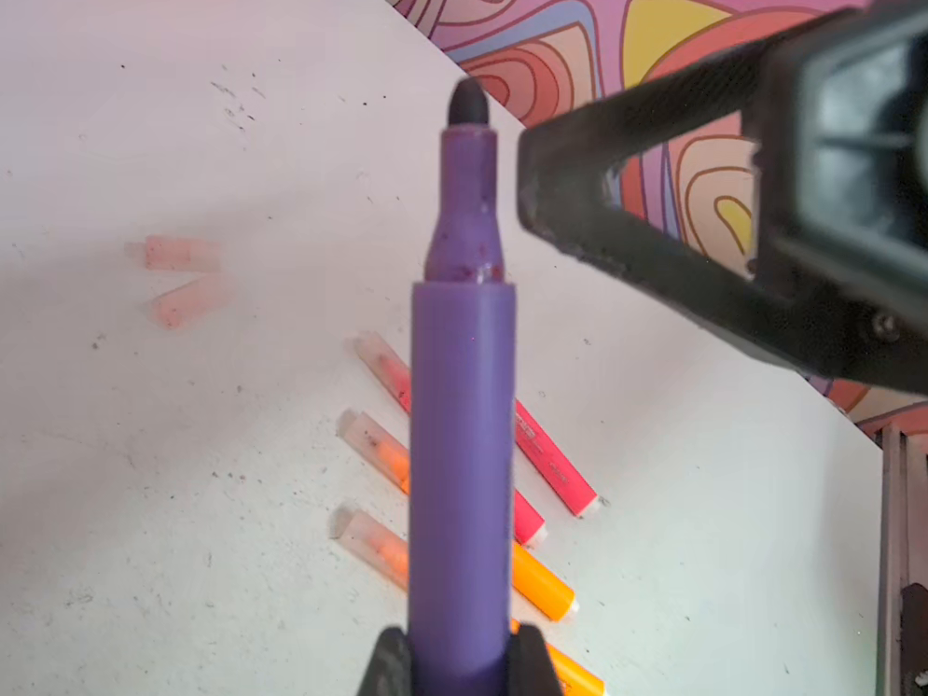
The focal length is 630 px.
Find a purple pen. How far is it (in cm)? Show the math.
Pixel: (460, 503)
Edges: (412, 480), (511, 481)
Size in the image = sqrt((511 - 412)^2 + (481 - 480)^2) = 99 px
Actual size: about 1.3 cm
Distance = focal length * actual size / size in the image = 630 * 1.3 / 99 = 8.3 cm
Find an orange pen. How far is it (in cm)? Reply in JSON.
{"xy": [547, 592], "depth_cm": 28.9}
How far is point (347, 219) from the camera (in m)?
0.415
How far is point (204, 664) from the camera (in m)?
0.219
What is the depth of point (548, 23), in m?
0.669
